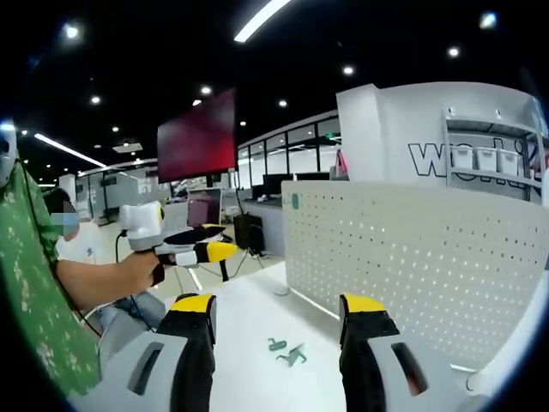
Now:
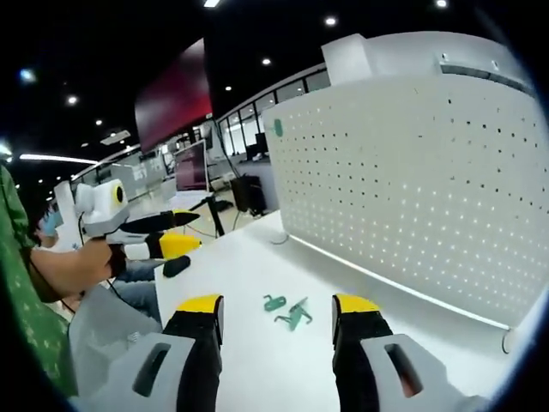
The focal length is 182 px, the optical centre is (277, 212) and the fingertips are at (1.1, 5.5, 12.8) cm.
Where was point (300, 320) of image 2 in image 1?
[297, 360]
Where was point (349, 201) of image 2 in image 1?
[347, 263]
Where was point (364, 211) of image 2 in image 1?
[358, 273]
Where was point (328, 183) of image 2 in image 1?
[331, 249]
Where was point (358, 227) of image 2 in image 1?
[352, 285]
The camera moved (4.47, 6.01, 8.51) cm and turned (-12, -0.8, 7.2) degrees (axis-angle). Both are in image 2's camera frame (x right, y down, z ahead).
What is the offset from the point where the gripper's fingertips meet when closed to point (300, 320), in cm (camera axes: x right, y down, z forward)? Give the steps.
In image 1: (297, 360)
Lens distortion: too large to triangulate
Depth ≈ 27.8 cm
Right of the camera ≈ 4.0 cm
Down from the camera ≈ 19.1 cm
Offset = (right, down, depth) - fingertips = (4.0, 19.1, 27.8) - (1.1, 5.5, 12.8) = (2.9, 13.6, 15.0) cm
Between the fingers? no
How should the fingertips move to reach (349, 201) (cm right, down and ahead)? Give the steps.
In image 1: (347, 263)
Lens distortion: too large to triangulate
Depth ≈ 32.3 cm
Right of the camera ≈ 13.6 cm
Down from the camera ≈ -2.1 cm
Offset = (right, down, depth) - fingertips = (13.6, -2.1, 32.3) - (1.1, 5.5, 12.8) = (12.5, -7.6, 19.5) cm
Between the fingers? no
